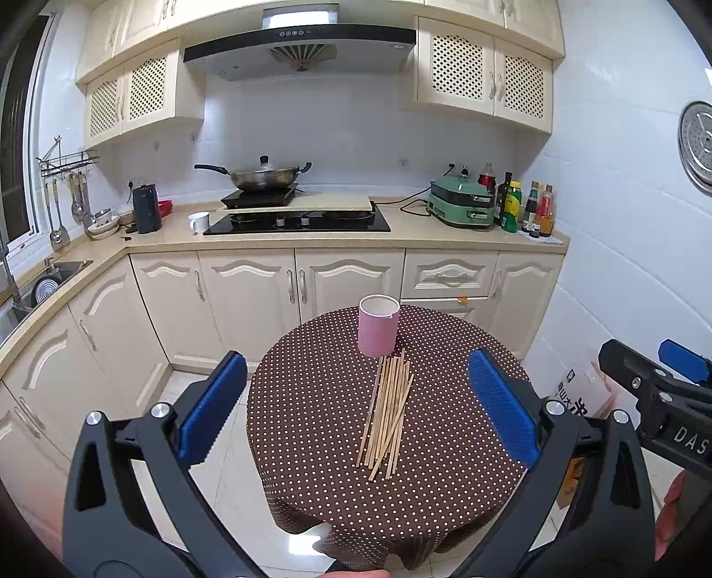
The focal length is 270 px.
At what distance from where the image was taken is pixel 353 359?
1.841 ft

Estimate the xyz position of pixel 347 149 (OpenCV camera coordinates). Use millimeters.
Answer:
(-52, -665, 1355)

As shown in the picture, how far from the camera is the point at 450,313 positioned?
45.73 inches

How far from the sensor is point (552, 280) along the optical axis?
44.21 inches

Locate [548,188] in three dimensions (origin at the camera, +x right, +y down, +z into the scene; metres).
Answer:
(0.933, -0.419, 1.053)

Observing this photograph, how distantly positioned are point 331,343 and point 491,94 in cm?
123.6

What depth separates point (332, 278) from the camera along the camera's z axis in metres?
1.051

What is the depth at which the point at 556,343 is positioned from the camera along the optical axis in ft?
3.544

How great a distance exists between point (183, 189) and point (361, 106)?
1148mm

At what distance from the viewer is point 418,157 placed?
4.553 feet

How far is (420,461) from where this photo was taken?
351 millimetres

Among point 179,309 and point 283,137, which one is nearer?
point 179,309

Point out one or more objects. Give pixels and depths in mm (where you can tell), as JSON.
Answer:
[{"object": "green appliance", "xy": [463, 206], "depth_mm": 1080}, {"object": "sink", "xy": [66, 270]}, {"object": "wok", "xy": [262, 175], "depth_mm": 1035}, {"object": "empty pink cylindrical holder", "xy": [378, 326], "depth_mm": 533}, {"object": "brown polka-dot cloth", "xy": [320, 427], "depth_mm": 411}, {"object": "counter", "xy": [400, 238], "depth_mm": 991}]

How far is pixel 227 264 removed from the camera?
997mm

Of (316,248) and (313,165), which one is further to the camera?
(313,165)

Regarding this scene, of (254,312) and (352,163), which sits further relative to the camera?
(352,163)

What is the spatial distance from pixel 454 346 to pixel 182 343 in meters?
1.282

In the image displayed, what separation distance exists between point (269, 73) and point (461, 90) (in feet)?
3.139
